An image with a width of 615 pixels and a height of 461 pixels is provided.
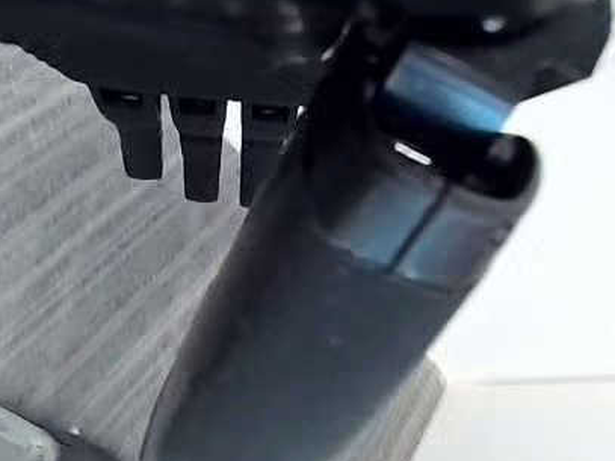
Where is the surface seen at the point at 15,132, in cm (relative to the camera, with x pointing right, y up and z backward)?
(-40.8, 13.8, -61.1)

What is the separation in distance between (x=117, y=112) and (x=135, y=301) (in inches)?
22.50

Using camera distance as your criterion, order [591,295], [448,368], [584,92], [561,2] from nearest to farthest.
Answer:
[561,2] → [584,92] → [591,295] → [448,368]

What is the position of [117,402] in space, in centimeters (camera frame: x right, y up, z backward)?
(-24.7, -22.2, -58.4)

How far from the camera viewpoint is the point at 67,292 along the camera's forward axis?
1.934 feet

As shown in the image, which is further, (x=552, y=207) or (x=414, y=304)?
(x=552, y=207)

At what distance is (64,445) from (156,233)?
0.958 ft

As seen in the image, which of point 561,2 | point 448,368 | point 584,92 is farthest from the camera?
point 448,368

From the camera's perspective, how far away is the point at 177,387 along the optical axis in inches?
3.03

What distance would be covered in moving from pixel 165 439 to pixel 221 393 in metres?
0.019

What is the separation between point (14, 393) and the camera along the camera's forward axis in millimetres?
533

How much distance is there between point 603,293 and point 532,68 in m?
0.575

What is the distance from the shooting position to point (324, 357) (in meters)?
0.061

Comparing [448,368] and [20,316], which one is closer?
[20,316]

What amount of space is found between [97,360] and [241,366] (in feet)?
1.979

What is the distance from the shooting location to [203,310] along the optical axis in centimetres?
7.3

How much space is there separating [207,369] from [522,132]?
0.460 meters

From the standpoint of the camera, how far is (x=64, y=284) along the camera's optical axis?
591mm

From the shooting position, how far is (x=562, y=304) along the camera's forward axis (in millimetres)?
581

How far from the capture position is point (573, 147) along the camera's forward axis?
1.437 ft

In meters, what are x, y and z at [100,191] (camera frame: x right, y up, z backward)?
(-0.301, 0.058, -0.644)

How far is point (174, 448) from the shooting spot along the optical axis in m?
0.077

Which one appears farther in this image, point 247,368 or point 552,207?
point 552,207
